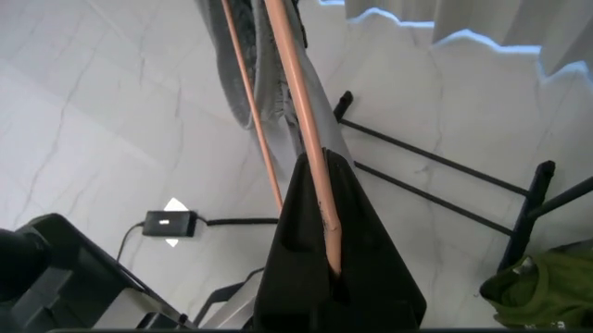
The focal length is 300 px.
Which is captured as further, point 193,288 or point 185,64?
point 185,64

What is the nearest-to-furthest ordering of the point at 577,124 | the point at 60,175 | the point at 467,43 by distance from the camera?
the point at 577,124, the point at 467,43, the point at 60,175

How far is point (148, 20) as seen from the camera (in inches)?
72.15

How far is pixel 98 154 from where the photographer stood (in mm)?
1438

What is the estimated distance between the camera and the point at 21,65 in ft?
6.33

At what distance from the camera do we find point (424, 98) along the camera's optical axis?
1.16 meters

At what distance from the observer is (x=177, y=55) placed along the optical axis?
1.64 metres

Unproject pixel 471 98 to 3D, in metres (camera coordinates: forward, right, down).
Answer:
(1.110, 0.668, -0.251)

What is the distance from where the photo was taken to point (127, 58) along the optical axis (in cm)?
171.7

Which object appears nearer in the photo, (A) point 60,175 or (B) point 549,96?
(B) point 549,96

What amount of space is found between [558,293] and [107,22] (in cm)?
246.9

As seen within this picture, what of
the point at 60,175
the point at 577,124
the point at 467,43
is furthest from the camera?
the point at 60,175

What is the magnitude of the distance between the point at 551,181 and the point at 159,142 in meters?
1.52

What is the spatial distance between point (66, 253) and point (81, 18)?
7.369 feet

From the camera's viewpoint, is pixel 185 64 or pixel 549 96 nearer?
pixel 549 96

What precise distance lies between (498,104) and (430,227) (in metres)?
0.53

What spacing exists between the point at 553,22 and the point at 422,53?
41.8cm

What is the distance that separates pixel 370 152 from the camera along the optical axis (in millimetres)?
1126

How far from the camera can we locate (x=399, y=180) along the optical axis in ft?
3.44

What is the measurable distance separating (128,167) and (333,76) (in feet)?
3.34

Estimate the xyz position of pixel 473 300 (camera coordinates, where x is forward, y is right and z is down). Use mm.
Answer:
(860, 528, 394)

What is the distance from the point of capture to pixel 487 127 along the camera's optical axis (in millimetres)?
1051

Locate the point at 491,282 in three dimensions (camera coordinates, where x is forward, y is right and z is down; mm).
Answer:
(633, 427, 253)
